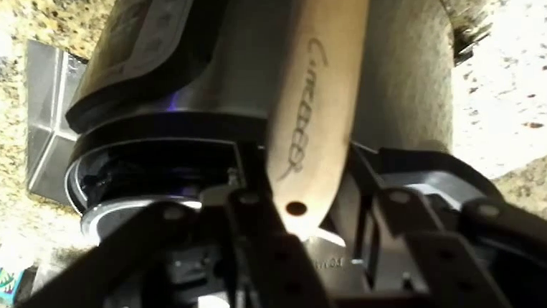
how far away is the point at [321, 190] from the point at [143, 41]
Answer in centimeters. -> Roughly 15.3cm in a straight line.
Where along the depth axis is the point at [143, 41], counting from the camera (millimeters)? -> Depth: 263mm.
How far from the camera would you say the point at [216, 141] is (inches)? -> Somewhere near 9.2in.
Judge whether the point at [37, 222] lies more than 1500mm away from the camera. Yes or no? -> no
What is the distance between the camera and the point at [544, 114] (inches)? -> 19.3in from the camera.
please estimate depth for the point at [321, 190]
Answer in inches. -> 6.0in.
